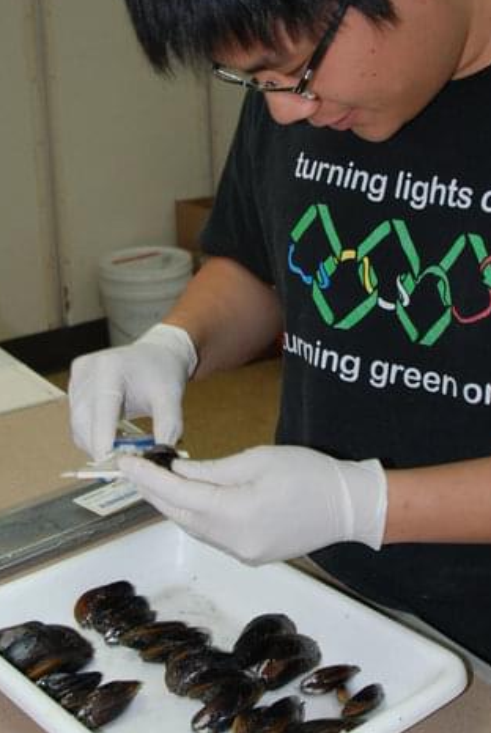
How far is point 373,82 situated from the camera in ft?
3.03

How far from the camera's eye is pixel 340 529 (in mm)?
1003

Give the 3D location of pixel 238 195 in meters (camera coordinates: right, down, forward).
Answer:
(-0.01, -0.21, 1.37)

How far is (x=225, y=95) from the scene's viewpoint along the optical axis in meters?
4.22

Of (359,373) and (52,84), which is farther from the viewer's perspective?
(52,84)

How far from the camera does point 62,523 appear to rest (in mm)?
1274

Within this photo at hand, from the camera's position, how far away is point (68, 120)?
392 cm

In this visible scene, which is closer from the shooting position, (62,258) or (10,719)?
(10,719)

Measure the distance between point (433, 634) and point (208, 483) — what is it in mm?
255

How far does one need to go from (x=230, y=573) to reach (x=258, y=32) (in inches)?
22.3

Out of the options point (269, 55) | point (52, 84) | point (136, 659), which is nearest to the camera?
point (269, 55)

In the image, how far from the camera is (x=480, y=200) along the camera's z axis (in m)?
1.02

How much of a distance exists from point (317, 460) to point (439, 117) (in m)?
0.34

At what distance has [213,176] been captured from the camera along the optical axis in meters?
4.32

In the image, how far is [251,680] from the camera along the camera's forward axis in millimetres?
981

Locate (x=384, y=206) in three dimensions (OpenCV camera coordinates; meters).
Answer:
(0.14, -0.16, 1.10)

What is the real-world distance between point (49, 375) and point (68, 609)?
303 cm

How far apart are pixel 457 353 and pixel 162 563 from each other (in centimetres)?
38

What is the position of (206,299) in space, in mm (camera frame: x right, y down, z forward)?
(-48, -84, 1431)

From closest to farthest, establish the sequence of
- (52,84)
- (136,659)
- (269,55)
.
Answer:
(269,55)
(136,659)
(52,84)

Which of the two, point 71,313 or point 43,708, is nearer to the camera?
point 43,708

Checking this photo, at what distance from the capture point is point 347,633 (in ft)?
3.41

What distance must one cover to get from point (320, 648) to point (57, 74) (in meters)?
3.17
